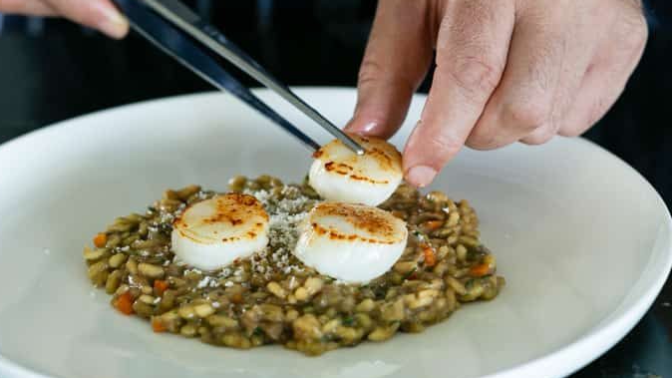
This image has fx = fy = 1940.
the metal tongs seen at (197, 57) to the risotto seen at (287, 282) dist (meters) ... 0.172
depth to the metal tongs seen at (197, 57) (meters) ... 0.761
the risotto seen at (287, 282) z distance from camera (meters) ... 0.612
foreground pick, the surface at (472, 325) vs the surface at (65, 151) ... surface at (472, 325)
the surface at (239, 205) distance from lens (meters) ... 0.637
the surface at (415, 205) depth (meters) ... 0.671
